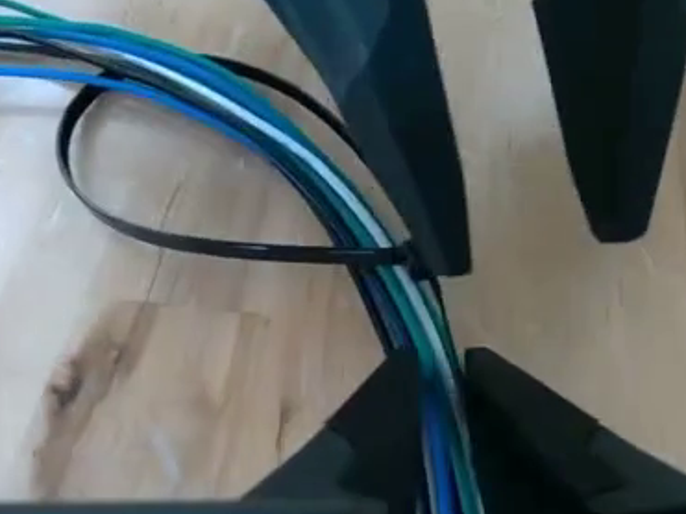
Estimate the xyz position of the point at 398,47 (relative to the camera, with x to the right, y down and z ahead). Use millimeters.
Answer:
(9, -32, 91)

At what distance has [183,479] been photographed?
113mm

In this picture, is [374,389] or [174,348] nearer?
[374,389]

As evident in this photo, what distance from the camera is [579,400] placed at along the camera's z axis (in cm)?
11.1

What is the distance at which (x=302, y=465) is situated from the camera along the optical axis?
2.47 inches

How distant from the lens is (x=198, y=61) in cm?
15.7

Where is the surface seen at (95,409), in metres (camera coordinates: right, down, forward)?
(-0.050, 0.031, 0.123)

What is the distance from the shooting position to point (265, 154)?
0.151m

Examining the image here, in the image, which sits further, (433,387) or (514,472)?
(433,387)

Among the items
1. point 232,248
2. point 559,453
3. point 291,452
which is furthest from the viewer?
point 232,248

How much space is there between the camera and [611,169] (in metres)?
0.104

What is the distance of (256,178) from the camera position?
151mm

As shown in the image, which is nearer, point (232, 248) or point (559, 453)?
point (559, 453)

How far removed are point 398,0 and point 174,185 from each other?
8.4cm

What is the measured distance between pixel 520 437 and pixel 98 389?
90 millimetres

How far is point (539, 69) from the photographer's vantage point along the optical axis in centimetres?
16.0

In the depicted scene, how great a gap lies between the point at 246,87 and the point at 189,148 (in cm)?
2.2

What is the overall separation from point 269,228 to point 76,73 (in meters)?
0.080

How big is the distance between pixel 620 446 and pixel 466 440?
0.042 m

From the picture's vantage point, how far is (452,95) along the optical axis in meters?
0.159

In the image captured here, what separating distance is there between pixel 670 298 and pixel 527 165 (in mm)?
45

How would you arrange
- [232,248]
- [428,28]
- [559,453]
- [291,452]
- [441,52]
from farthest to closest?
[441,52] > [232,248] > [291,452] > [428,28] > [559,453]

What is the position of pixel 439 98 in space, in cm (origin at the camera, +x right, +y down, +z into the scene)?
(1.5, -2.5, 9.4)
